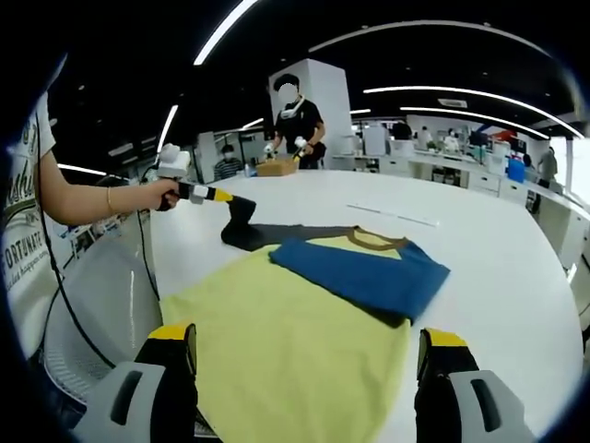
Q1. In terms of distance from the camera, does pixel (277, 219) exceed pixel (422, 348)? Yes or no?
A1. Yes

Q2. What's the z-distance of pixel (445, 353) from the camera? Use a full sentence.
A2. The depth at pixel (445, 353) is 6.2 cm.

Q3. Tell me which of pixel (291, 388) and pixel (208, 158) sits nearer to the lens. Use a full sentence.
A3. Of pixel (291, 388) and pixel (208, 158), the lower depth value goes to pixel (291, 388).

